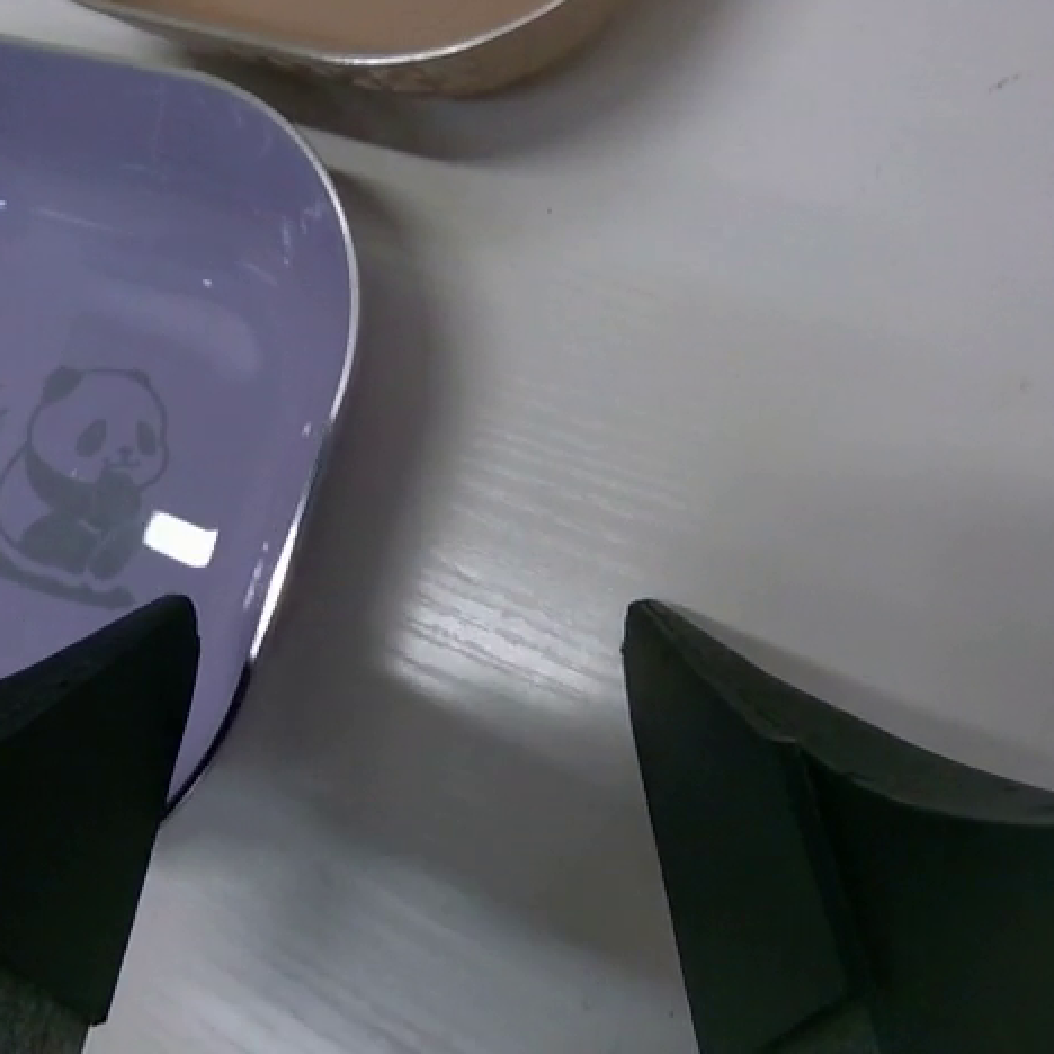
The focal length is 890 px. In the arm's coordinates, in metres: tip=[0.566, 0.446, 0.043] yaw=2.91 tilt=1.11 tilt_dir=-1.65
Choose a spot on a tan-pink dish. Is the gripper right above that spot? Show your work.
Tan-pink dish: at (332, 16)
Where the gripper would land: (424, 625)
Error right in the image ≈ -0.019 m
Error up in the image ≈ 0.126 m
Image right, in the arm's axes = (cos(yaw), sin(yaw)) = (cos(2.91), sin(2.91)) = (-0.973, 0.230)
Image up, in the arm's axes = (-sin(yaw), cos(yaw)) = (-0.230, -0.973)
Move = error right * image right + error up * image up = -0.019 * (-0.973, 0.230) + 0.126 * (-0.230, -0.973) = (-0.010, -0.127) m
New position = tip + move = (0.566, 0.446) + (-0.010, -0.127) = (0.556, 0.319) m
Length of the move = sqrt((-0.010)^2 + (-0.127)^2) = 0.127 m
Lined up (within 0.02 m)? 0.127 >= 0.02, so no
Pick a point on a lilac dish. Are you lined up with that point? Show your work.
Lilac dish: at (16, 402)
Where the gripper would land: (424, 625)
Error right in the image ≈ -0.092 m
Error up in the image ≈ 0.049 m
Image right, in the arm's axes = (cos(yaw), sin(yaw)) = (cos(2.91), sin(2.91)) = (-0.973, 0.230)
Image up, in the arm's axes = (-sin(yaw), cos(yaw)) = (-0.230, -0.973)
Move = error right * image right + error up * image up = -0.092 * (-0.973, 0.230) + 0.049 * (-0.230, -0.973) = (0.078, -0.069) m
New position = tip + move = (0.566, 0.446) + (0.078, -0.069) = (0.644, 0.377) m
Length of the move = sqrt(0.078^2 + (-0.069)^2) = 0.104 m
Lined up (within 0.02 m)? 0.104 >= 0.02, so no
